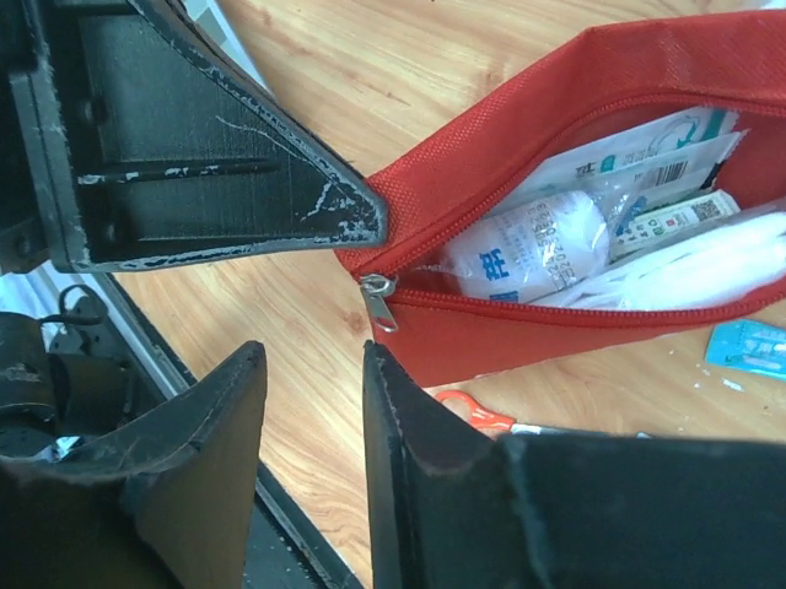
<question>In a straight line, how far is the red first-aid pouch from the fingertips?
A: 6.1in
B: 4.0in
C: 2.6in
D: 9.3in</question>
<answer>A</answer>
